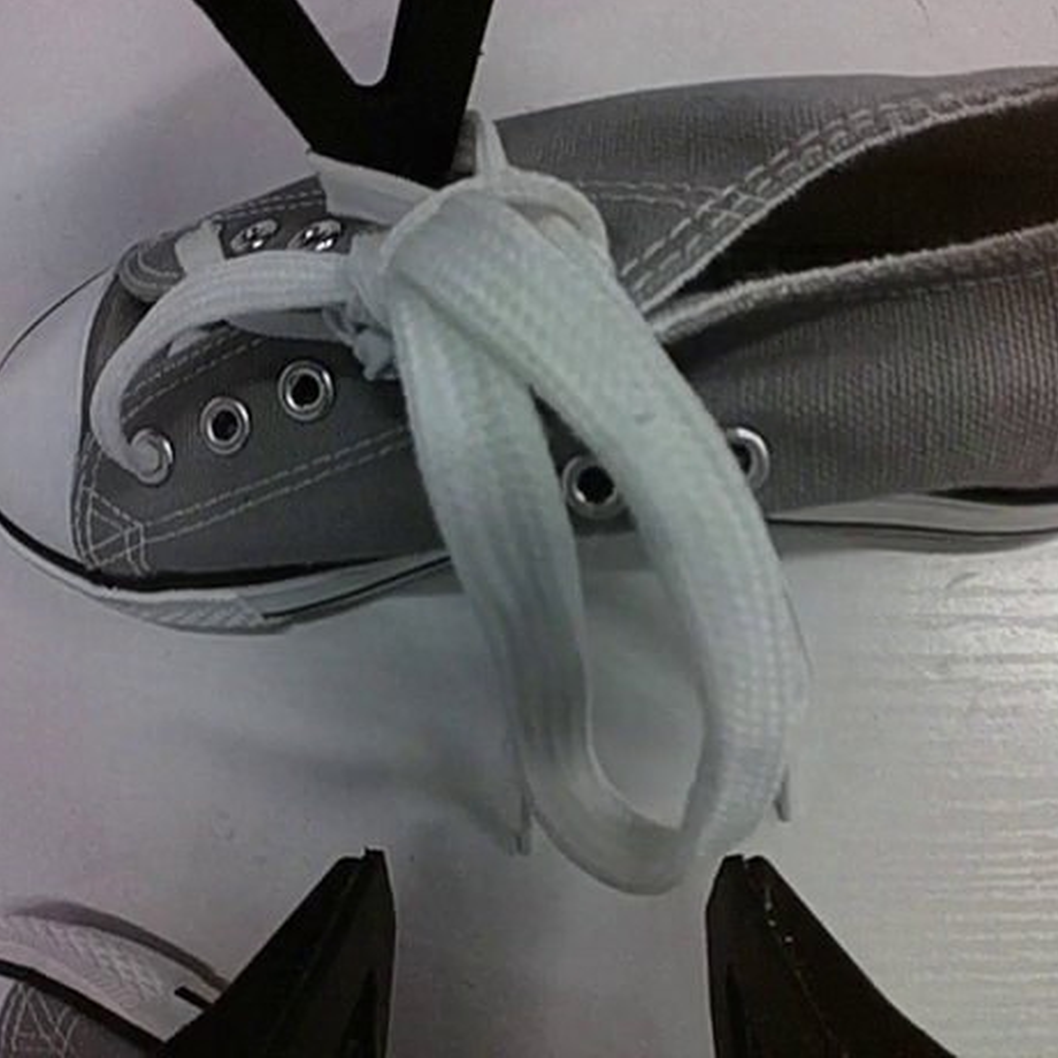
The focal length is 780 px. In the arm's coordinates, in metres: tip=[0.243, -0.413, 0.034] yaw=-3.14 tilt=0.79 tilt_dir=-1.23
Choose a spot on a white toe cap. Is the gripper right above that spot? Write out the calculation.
White toe cap: at (35, 396)
Going straight down, the gripper lands at: (623, 848)
Gap right in the picture ~ -0.109 m
Gap up in the picture ~ 0.080 m
Picture right, in the arm's axes = (cos(yaw), sin(yaw)) = (cos(-3.14), sin(-3.14)) = (-1.000, -0.002)
Picture up, in the arm's axes = (-sin(yaw), cos(yaw)) = (0.002, -1.000)
Move = gap right * picture right + gap up * picture up = -0.109 * (-1.000, -0.002) + 0.080 * (0.002, -1.000) = (0.109, -0.080) m
New position = tip + move = (0.243, -0.413) + (0.109, -0.080) = (0.352, -0.493) m
Distance to move = sqrt(0.109**2 + (-0.080)**2) = 0.135 m
Lined up (within 0.02 m)? 0.135 >= 0.02, so no
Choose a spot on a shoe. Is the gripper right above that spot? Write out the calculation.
Shoe: at (951, 304)
Going straight down, the gripper lands at: (623, 848)
Gap right in the picture ~ 0.052 m
Gap up in the picture ~ 0.065 m
Picture right, in the arm's axes = (cos(yaw), sin(yaw)) = (cos(-3.14), sin(-3.14)) = (-1.000, -0.002)
Picture up, in the arm's axes = (-sin(yaw), cos(yaw)) = (0.002, -1.000)
Move = gap right * picture right + gap up * picture up = 0.052 * (-1.000, -0.002) + 0.065 * (0.002, -1.000) = (-0.052, -0.065) m
New position = tip + move = (0.243, -0.413) + (-0.052, -0.065) = (0.191, -0.478) m
Distance to move = sqrt((-0.052)**2 + (-0.065)**2) = 0.083 m
Lined up (within 0.02 m)? 0.083 >= 0.02, so no
